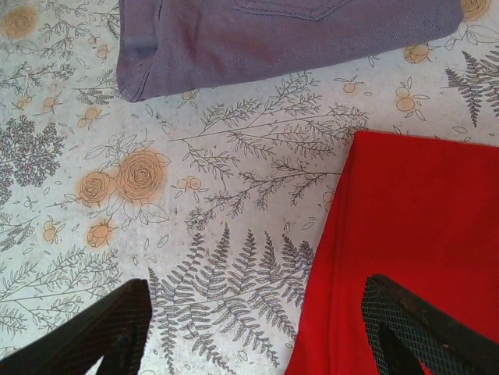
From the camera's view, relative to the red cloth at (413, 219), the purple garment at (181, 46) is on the left.
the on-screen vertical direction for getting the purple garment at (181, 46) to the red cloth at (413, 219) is down
